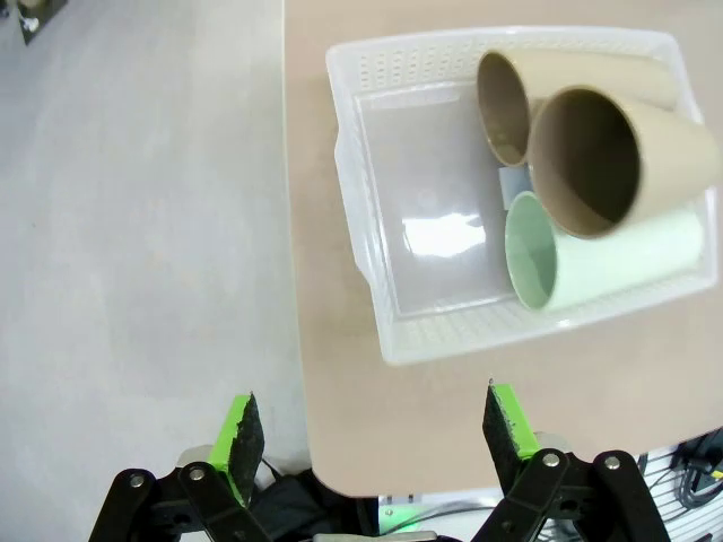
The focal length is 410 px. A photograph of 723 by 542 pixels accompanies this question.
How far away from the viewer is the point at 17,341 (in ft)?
4.176

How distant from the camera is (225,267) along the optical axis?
1.211 metres

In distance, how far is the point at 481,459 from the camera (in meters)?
0.351

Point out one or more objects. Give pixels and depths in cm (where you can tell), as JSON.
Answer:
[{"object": "pale mint green tumbler", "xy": [599, 254], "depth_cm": 23.5}, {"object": "shallow white plastic lattice-sided basket", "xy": [373, 226]}, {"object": "tall tan-brown matte tumbler", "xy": [604, 158], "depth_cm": 24.1}]

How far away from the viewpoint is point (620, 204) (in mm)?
239

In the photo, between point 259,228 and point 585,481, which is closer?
point 585,481

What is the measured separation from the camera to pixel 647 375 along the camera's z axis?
1.101 ft

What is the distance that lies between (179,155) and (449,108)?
110.4 centimetres

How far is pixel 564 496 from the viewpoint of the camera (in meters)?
0.088

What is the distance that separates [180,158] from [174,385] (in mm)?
751

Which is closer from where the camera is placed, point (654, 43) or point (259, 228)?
point (654, 43)

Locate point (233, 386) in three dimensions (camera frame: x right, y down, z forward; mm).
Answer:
(-413, 357, 1255)

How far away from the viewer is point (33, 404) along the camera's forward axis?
1.305 meters

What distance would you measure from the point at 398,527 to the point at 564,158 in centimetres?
51.4

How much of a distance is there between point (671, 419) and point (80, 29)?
197.4 centimetres

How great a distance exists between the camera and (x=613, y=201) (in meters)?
0.241

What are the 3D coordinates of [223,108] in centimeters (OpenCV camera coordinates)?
(-42.7, -52.2, 115.2)

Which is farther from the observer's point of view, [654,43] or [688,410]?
[688,410]
